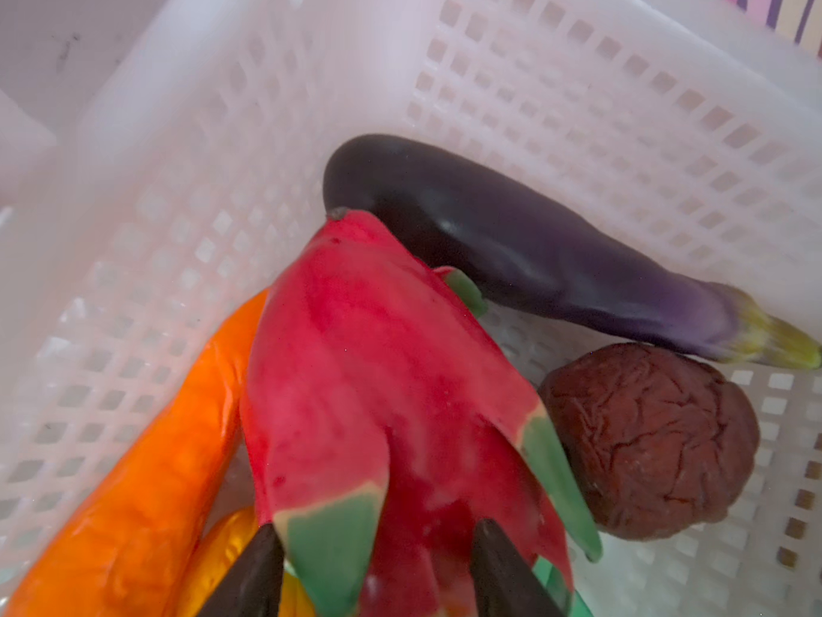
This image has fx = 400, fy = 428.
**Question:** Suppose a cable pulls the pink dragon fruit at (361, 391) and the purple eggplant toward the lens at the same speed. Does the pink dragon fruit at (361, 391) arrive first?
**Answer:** yes

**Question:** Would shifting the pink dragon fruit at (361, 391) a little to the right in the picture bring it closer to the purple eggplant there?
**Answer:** yes

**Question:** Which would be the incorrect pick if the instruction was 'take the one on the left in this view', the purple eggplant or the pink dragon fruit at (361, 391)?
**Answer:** the purple eggplant

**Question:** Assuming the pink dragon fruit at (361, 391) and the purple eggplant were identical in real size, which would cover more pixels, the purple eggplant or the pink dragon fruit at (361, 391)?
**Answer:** the pink dragon fruit

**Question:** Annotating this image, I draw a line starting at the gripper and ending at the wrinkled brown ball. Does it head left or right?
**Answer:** right

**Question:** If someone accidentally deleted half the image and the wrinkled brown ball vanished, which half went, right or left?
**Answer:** right

